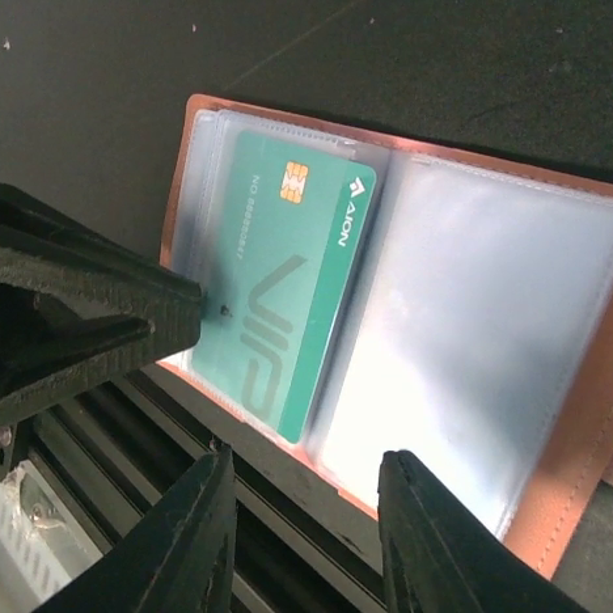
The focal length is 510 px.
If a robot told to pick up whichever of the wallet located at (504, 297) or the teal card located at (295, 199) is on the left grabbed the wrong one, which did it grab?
the wallet
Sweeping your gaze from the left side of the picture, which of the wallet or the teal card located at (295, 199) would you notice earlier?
the teal card
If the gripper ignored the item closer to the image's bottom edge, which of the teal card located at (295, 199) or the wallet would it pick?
the teal card
